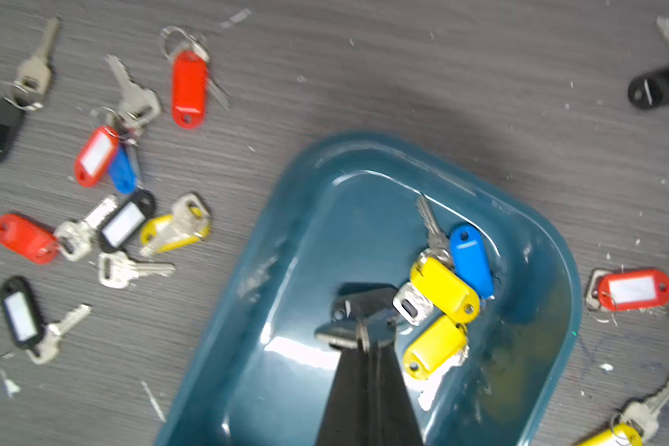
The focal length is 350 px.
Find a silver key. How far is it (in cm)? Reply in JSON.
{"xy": [120, 270], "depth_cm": 24.1}
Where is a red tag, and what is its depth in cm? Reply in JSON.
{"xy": [645, 287], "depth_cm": 23.0}
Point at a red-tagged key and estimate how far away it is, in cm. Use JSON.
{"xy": [20, 234], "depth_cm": 24.0}
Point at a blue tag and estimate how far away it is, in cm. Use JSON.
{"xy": [470, 255], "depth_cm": 22.4}
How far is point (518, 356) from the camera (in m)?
0.196
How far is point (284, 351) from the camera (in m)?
0.237
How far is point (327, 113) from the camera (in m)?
0.239
